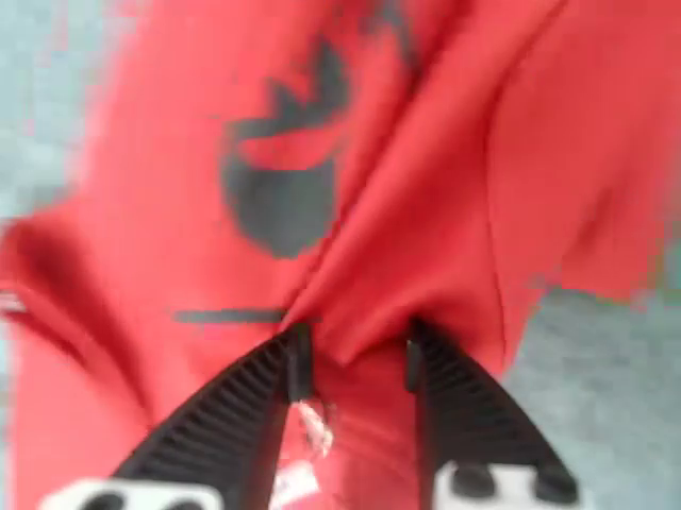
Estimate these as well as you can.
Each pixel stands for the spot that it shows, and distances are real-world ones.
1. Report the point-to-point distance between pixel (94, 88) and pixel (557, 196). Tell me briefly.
Between pixel (94, 88) and pixel (557, 196), the distance is 132 mm.
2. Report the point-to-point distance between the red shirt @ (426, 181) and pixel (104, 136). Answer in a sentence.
Between the red shirt @ (426, 181) and pixel (104, 136), the distance is 96 mm.
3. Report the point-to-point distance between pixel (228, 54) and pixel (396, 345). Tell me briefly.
Between pixel (228, 54) and pixel (396, 345), the distance is 89 mm.
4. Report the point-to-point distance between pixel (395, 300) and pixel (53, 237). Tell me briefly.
Between pixel (395, 300) and pixel (53, 237), the distance is 104 mm.
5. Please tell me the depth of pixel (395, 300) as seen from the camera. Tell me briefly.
The camera is separated from pixel (395, 300) by 127 mm.
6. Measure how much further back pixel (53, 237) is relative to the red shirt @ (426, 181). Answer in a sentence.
The depth of pixel (53, 237) exceeds that of the red shirt @ (426, 181) by 24 mm.
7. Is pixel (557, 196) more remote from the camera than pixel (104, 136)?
no
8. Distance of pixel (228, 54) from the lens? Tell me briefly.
Pixel (228, 54) lies at roughly 125 mm from the camera.
